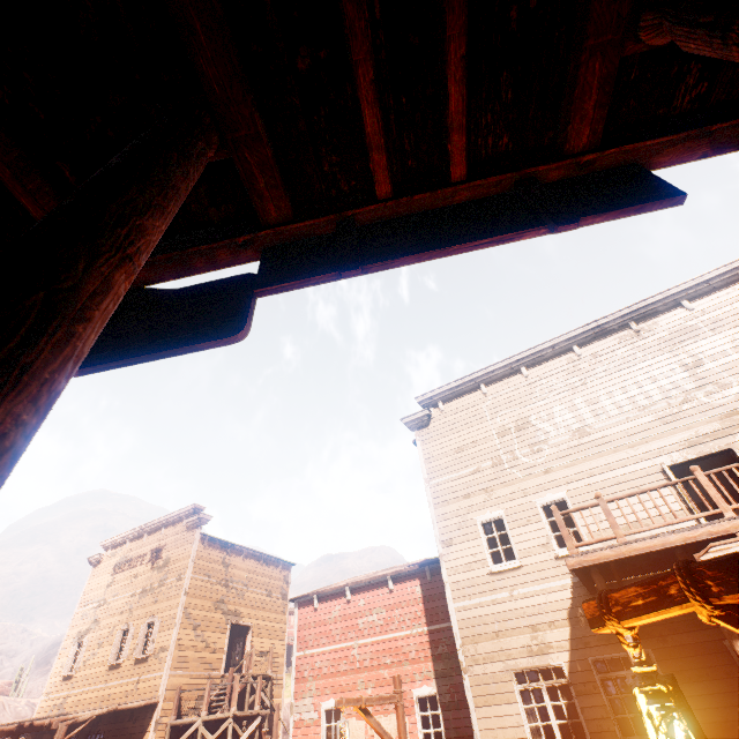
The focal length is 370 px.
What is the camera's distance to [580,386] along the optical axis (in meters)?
13.2

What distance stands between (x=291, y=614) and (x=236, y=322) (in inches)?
2375

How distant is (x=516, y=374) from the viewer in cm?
1481

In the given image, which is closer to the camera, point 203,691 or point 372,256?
point 372,256

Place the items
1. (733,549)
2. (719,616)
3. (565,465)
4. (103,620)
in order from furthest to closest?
(103,620) > (565,465) > (733,549) > (719,616)

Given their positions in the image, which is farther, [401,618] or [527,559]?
[401,618]

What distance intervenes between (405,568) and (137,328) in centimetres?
1629

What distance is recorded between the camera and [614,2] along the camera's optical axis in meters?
1.45

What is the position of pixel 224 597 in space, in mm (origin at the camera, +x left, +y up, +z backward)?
(8095, -12739, -20641)

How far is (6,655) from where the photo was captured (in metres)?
69.2

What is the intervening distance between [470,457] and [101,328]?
1417cm

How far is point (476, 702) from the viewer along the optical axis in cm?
983

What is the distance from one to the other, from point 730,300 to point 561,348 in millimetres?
5138

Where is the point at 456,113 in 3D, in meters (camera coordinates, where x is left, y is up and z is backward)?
(-0.40, 1.16, -1.68)

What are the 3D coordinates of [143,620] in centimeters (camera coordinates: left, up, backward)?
(1173, -1305, -1920)

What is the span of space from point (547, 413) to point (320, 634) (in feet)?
43.7

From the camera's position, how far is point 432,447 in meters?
15.0

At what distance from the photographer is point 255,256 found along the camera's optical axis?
6.76 ft

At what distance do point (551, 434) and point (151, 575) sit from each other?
73.3 ft

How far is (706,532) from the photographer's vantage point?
6965mm

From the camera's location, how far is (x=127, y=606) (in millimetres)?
20453

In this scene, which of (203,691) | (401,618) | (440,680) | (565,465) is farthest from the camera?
(203,691)

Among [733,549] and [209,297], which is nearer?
[209,297]
